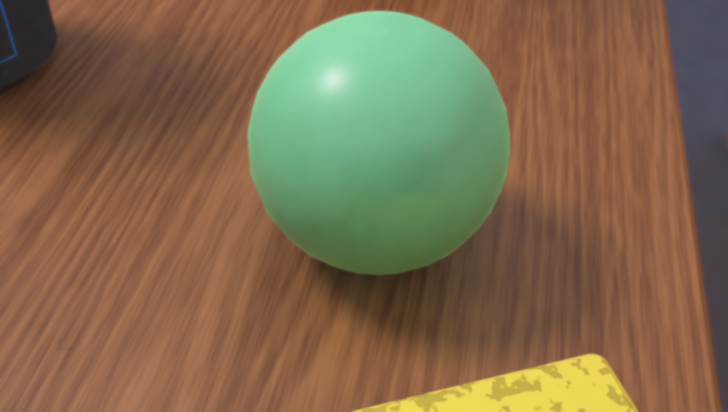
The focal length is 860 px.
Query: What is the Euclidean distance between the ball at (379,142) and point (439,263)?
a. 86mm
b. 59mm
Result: b. 59mm
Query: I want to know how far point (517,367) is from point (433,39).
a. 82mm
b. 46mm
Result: a. 82mm
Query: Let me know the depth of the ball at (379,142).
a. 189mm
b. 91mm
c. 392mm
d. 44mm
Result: a. 189mm
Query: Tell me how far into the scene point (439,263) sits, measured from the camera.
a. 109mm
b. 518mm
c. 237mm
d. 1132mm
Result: c. 237mm
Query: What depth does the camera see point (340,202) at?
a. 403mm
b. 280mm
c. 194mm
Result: c. 194mm
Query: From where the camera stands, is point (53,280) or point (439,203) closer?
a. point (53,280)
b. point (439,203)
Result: b. point (439,203)
